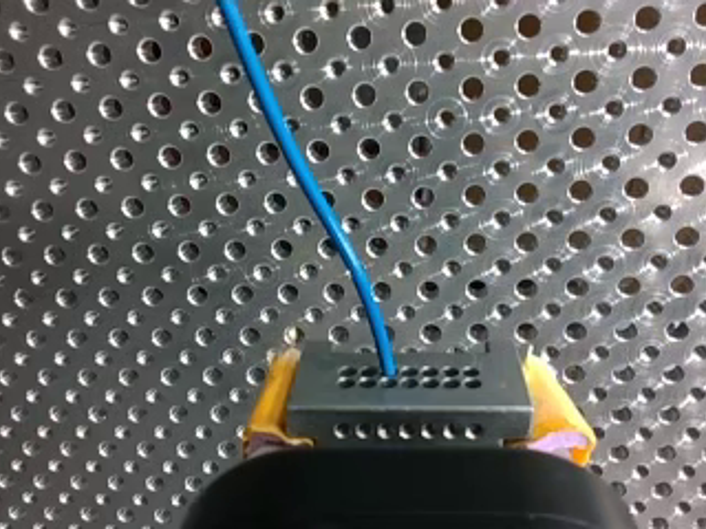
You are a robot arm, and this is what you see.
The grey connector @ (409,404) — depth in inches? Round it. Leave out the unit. 4
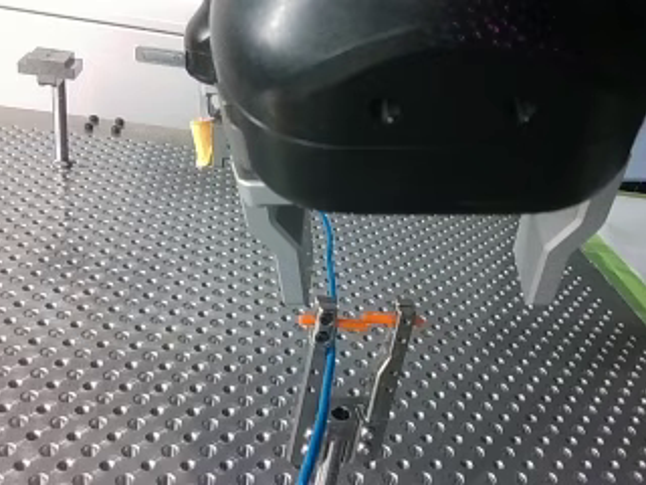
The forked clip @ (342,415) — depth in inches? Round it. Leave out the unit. 8
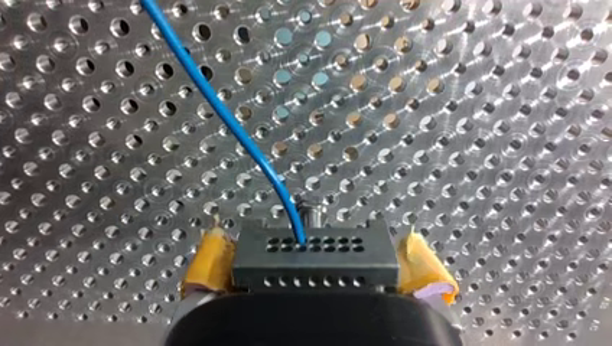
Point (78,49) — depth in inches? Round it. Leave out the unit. 9
